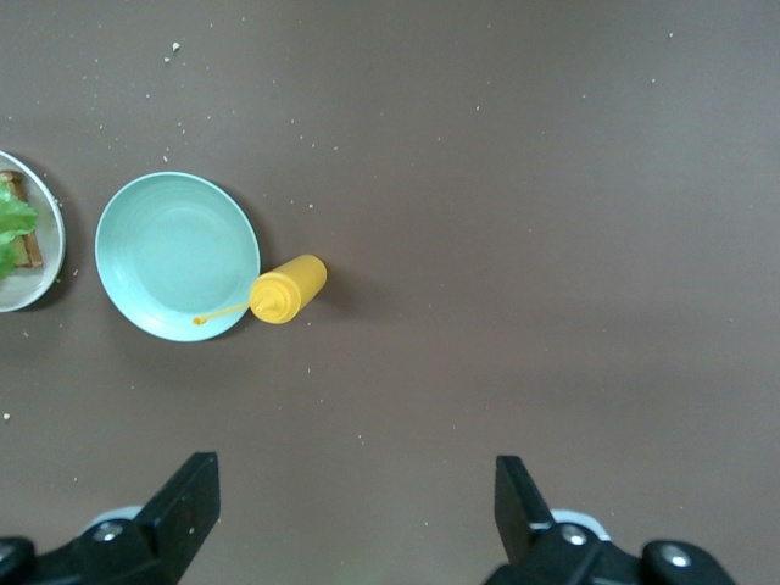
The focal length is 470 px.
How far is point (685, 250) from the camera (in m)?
0.53
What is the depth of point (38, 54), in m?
0.53
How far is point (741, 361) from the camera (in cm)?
55.3
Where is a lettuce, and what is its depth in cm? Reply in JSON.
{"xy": [17, 216], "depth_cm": 54.2}
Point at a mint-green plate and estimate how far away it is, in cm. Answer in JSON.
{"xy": [177, 252], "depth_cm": 56.6}
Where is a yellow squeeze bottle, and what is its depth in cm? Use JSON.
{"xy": [285, 289], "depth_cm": 43.2}
